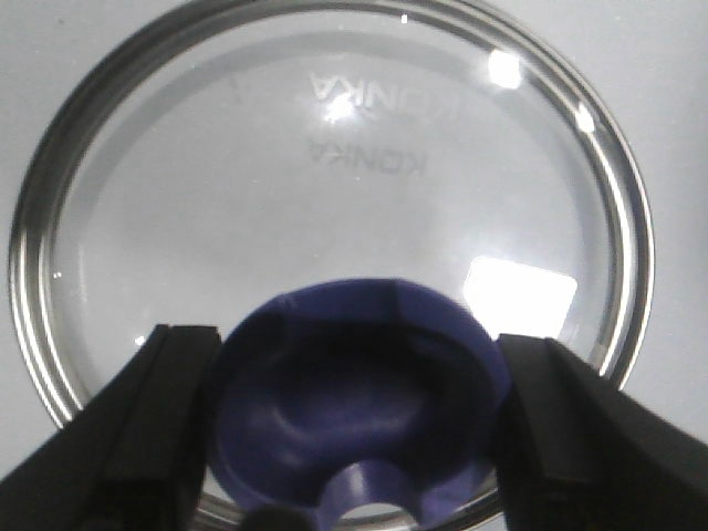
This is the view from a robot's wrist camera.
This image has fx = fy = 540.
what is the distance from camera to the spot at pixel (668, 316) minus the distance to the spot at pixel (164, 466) From the camera, the spot at pixel (668, 316) is more distant than the spot at pixel (164, 466) by 4.0 inches.
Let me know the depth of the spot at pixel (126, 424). The spot at pixel (126, 424) has a depth from the camera of 3.2 inches.
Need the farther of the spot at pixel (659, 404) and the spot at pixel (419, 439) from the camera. Comparing the spot at pixel (659, 404) with the spot at pixel (419, 439), the object at greater depth is the spot at pixel (659, 404).
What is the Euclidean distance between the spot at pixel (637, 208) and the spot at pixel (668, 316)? The direct distance between the spot at pixel (637, 208) and the spot at pixel (668, 316) works out to 1.5 inches.
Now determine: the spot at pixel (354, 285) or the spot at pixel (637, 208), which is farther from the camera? Depth comparison of the spot at pixel (354, 285) and the spot at pixel (637, 208): the farther is the spot at pixel (637, 208).
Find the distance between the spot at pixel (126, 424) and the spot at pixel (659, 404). A string stretched from the spot at pixel (126, 424) to the spot at pixel (659, 404) would measure 6.8 inches.
